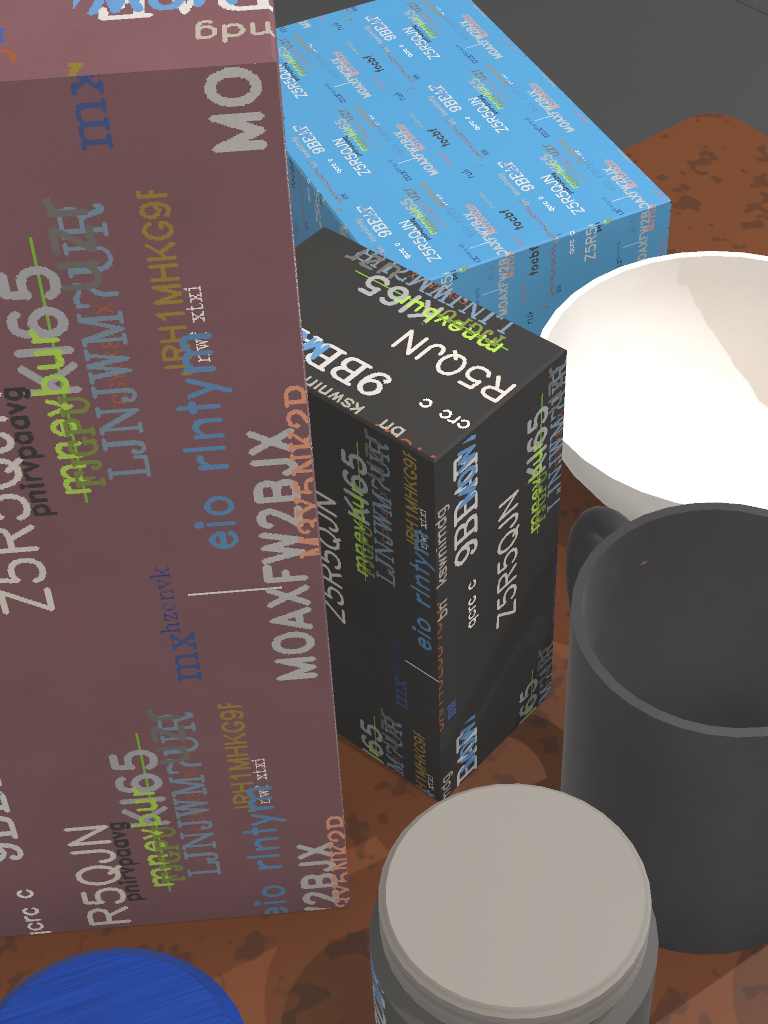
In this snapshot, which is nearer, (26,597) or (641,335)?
(26,597)

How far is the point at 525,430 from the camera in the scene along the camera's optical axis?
0.527 m

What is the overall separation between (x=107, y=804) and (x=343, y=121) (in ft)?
1.174

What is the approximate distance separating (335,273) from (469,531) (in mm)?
88

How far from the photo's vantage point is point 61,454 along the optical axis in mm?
432

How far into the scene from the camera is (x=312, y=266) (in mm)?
553

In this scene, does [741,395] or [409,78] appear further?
[409,78]

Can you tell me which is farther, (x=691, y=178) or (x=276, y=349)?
(x=691, y=178)

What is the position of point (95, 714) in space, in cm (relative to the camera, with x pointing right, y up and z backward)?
(-7.8, -5.5, -50.2)

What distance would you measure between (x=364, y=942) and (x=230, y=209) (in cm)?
27.1

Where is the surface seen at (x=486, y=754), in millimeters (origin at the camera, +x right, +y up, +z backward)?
(34, -81, -616)

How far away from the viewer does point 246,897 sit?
0.571 m

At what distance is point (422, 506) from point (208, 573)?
0.239 feet

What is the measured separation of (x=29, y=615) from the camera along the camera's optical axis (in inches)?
18.55

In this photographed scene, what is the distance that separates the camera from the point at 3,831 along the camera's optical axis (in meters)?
0.537

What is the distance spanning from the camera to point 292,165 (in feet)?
2.511

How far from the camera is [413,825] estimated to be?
477mm

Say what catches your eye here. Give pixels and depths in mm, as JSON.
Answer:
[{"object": "box", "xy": [430, 509], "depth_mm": 508}, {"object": "jar", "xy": [513, 915], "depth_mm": 457}]
